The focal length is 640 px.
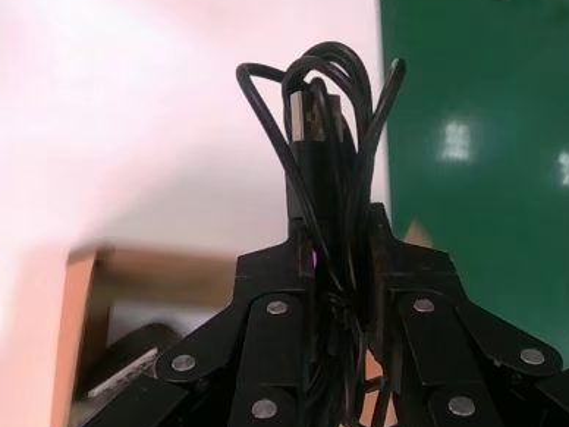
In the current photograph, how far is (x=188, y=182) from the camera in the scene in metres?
0.39

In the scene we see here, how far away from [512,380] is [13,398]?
0.28 metres

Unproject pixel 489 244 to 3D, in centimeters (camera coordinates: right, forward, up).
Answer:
(54.0, 167.3, -8.1)

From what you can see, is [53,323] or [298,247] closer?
[298,247]

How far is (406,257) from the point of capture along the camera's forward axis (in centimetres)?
13.3

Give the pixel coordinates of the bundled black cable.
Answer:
[316,101]

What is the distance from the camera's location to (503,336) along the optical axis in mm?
106

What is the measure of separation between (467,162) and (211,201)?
4.571 feet

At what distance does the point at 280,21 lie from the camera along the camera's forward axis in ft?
1.48

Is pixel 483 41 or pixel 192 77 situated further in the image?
pixel 483 41

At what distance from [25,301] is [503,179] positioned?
5.322 feet

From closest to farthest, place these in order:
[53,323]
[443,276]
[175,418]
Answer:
[175,418], [443,276], [53,323]

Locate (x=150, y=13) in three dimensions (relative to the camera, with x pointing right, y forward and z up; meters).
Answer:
(-0.080, 0.387, 0.120)

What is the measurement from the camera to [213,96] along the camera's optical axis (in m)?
0.41

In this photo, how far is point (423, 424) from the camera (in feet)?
0.30

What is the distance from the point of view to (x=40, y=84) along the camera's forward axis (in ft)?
1.11

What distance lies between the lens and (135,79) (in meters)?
0.38

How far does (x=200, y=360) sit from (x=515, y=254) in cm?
174.3
